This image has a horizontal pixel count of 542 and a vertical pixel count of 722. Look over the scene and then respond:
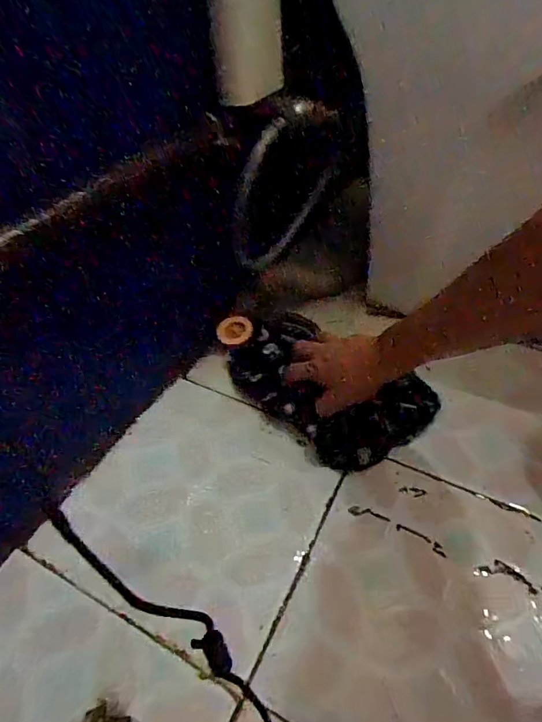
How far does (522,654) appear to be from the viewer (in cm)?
35.0

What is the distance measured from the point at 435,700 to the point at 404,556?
0.10m

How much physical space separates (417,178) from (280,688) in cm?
53.8

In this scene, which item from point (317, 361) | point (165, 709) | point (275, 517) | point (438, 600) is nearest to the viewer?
point (165, 709)

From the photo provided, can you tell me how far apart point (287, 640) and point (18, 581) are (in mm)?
239

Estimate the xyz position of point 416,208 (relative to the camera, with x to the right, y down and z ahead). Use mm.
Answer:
(185, -194, 560)

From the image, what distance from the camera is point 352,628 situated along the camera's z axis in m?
0.36

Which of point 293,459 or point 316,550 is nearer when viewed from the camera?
point 316,550

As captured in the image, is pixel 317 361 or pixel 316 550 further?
pixel 317 361

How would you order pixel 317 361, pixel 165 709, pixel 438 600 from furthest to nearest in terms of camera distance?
1. pixel 317 361
2. pixel 438 600
3. pixel 165 709

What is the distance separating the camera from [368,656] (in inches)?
13.85

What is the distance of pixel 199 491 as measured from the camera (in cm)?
45.4

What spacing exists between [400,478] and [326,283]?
28.5 centimetres

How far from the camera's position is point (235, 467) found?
473 mm

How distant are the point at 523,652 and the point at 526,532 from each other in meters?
0.10

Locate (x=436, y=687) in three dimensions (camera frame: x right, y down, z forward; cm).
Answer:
(12.7, 25.1, 33.8)

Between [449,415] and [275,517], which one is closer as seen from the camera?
[275,517]

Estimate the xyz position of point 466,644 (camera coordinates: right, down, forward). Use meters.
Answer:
(0.158, 0.230, 0.358)

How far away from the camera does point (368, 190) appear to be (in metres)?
0.54

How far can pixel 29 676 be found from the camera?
345 millimetres

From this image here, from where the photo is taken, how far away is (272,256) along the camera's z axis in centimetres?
57.7

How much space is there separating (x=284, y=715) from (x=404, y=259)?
0.52m

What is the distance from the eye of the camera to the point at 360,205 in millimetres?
546
